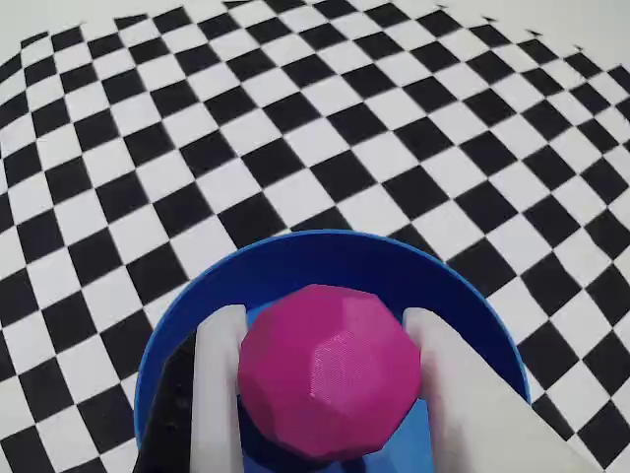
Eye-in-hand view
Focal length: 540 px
**Question:** How far is the surface at (610,45) from where the picture was taken (centimetres)? Just the number.
**Answer:** 27.7

**Question:** How far is the surface at (353,226) from where the picture was taken (centimetres)? Just the number.
**Answer:** 19.6

**Question:** How far is the surface at (57,102) from where the picture was taken (centimetres)? Just the number.
**Answer:** 21.8

**Question:** How far is the surface at (546,54) from where the picture was taken (centimetres)? Just the number.
**Answer:** 26.2

**Question:** How far is the surface at (367,154) from where the picture was taken (centimetres)? Just the number.
**Answer:** 21.4

**Question:** How far is the surface at (273,55) from where the picture was taken (centimetres)? Just the number.
**Answer:** 24.3

